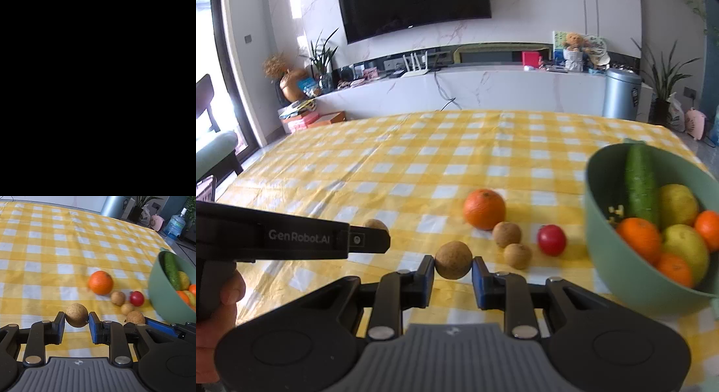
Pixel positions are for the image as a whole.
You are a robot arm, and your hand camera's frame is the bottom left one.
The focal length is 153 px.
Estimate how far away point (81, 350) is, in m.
0.197
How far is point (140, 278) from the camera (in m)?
0.353
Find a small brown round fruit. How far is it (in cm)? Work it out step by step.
Position in the image: (77, 314)
Endpoints: (76, 303), (76, 327)
Size in pixels = 327 − 303 = 24 px
Actual size ≈ 2.4 cm
Distance = focal length × actual size ÷ size in pixels = 153 × 2.4 ÷ 24 = 15.3 cm
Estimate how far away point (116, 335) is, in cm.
8.4
